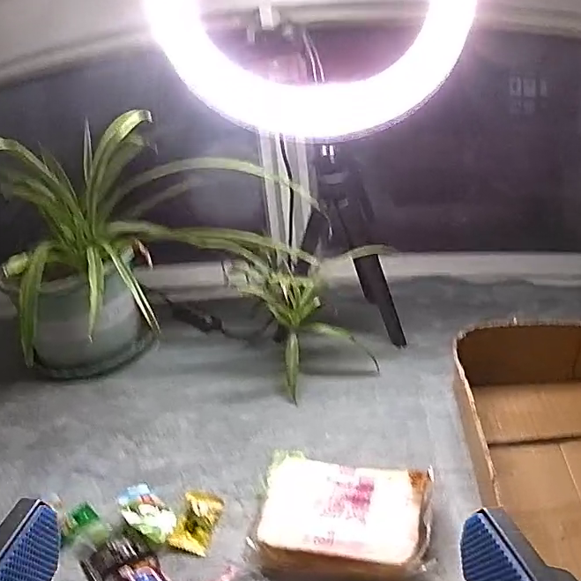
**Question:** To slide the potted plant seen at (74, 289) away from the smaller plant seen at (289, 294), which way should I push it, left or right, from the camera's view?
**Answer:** left

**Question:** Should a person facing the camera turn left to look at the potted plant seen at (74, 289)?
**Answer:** no

